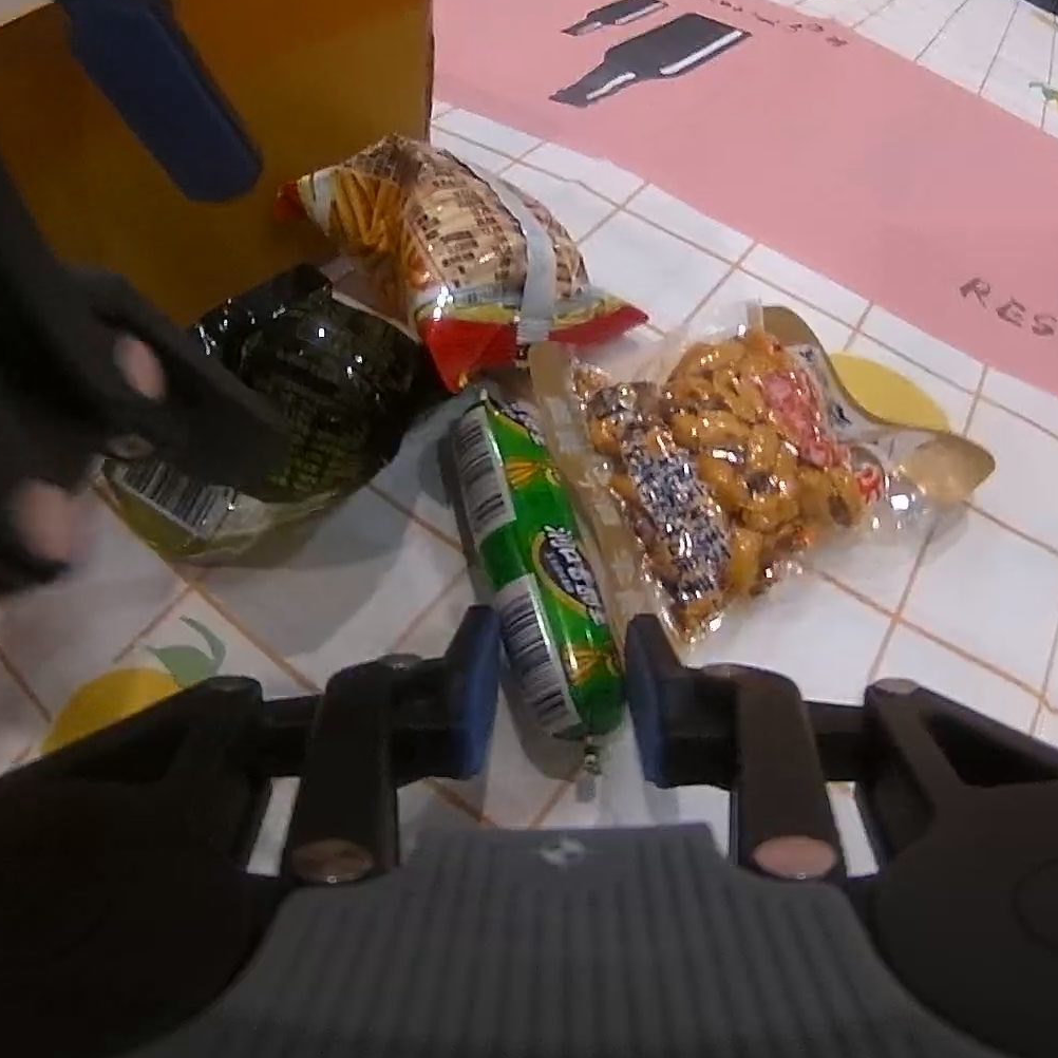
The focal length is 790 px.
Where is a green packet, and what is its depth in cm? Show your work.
Location: (515, 512)
Edge pixels: (493, 595), (589, 563)
Span in the image = √((589 − 493)² + (595 − 563)²) = 101 px
Real span ≈ 2.1 cm
Depth = focal length × real span / span in the image = 790 × 2.1 / 101 = 16.4 cm
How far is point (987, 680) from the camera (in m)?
0.175
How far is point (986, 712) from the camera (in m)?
0.169
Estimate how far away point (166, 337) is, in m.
0.084
